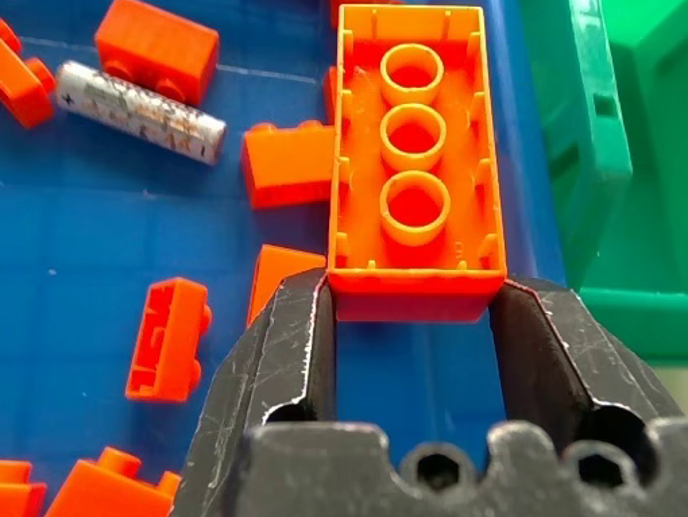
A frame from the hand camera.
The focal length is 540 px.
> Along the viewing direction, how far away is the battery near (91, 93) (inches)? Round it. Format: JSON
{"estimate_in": 6}
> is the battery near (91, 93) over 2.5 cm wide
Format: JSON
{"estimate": false}
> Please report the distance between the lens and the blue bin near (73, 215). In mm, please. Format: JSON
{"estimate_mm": 161}
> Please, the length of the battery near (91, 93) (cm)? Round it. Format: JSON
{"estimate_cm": 5}
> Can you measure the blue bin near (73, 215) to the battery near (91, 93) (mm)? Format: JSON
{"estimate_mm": 38}
